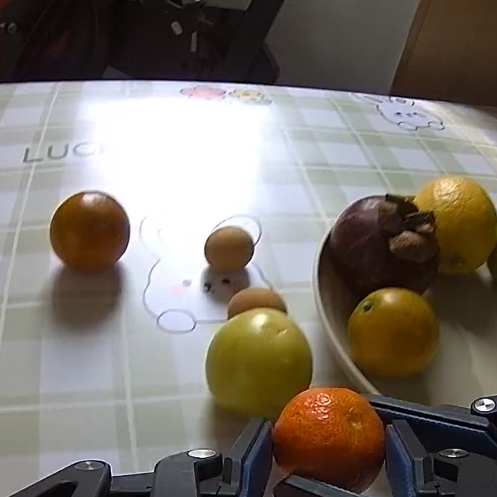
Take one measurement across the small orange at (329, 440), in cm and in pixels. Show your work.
Physical size ≈ 2.9 cm
Edges: (318, 480), (344, 388)
Apparent size = sqrt((344 - 318)^2 + (480 - 388)^2) = 96 px
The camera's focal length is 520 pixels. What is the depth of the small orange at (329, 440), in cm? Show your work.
Depth = focal length * physical size / apparent size = 520 * 2.9 / 96 = 15.7 cm
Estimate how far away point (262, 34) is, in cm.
93.5
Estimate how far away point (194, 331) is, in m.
0.249
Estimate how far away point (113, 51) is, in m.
1.010
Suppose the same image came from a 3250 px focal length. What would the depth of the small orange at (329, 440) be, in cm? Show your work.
Depth = focal length * physical size / apparent size = 3250 * 2.9 / 96 = 98.2 cm
